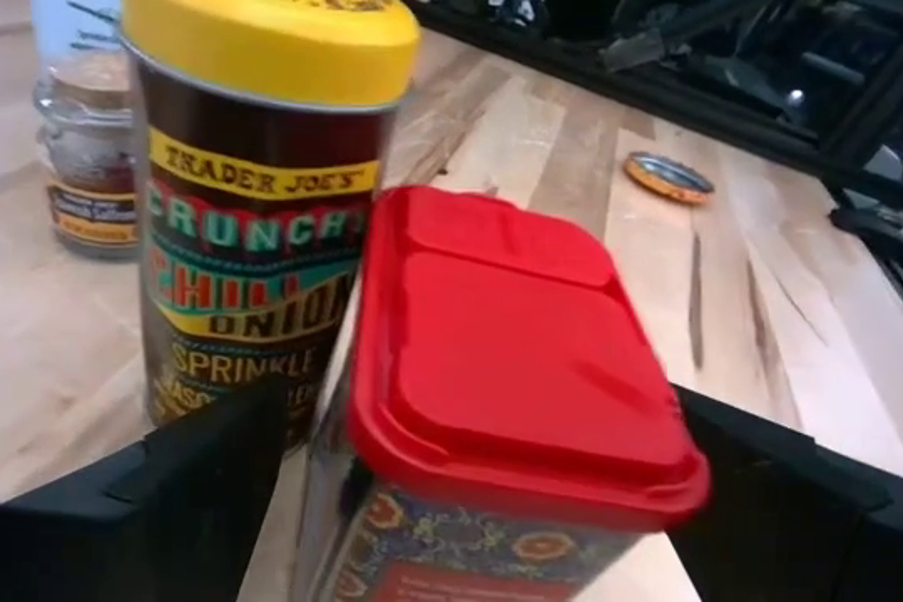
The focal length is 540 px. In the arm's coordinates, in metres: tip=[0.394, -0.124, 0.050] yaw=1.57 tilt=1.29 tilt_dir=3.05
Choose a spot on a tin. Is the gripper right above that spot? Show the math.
Tin: pixel (510, 362)
Where the gripper would land: (440, 400)
Offset right in the picture: about -0.005 m, after correcting for the viewing angle (in raw pixels, the point is right of the landing spot)
Offset up in the picture: about -0.025 m, after correcting for the viewing angle (in raw pixels, the point is above the landing spot)
Picture right, in the arm's axes = (cos(yaw), sin(yaw)) = (cos(1.57), sin(1.57)) = (0.001, 1.000)
Picture up, in the arm's axes = (-sin(yaw), cos(yaw)) = (-1.000, 0.001)
Move = offset right * picture right + offset up * picture up = -0.005 * (0.001, 1.000) + (-0.025) * (-1.000, 0.001) = (0.025, -0.005) m
Goal = tip + move = (0.394, -0.124) + (0.025, -0.005) = (0.419, -0.129) m
Distance to move = sqrt(0.025^2 + (-0.005)^2) = 0.025 m
Lined up (within 0.02 m)? 0.025 >= 0.02, so no
